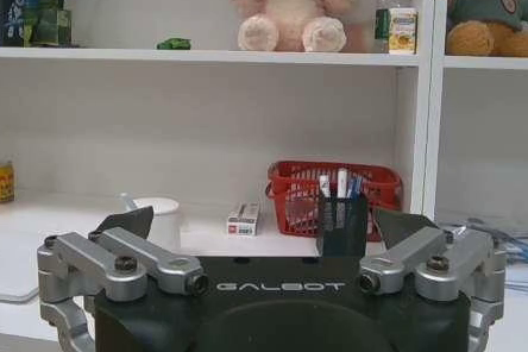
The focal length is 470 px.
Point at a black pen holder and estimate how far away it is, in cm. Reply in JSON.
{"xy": [344, 218], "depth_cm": 76.5}
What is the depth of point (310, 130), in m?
1.033
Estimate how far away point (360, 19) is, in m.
0.981
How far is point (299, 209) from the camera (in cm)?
87.8
